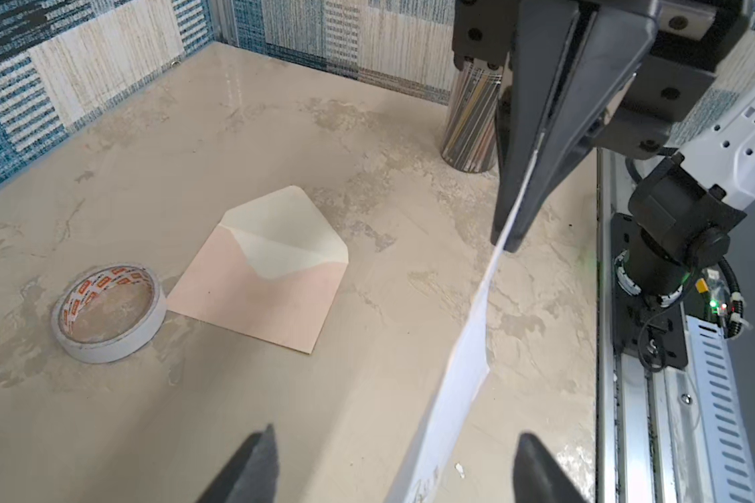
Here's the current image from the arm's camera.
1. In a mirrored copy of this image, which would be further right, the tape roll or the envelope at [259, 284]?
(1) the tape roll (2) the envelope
1
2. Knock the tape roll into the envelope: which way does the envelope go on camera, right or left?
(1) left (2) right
2
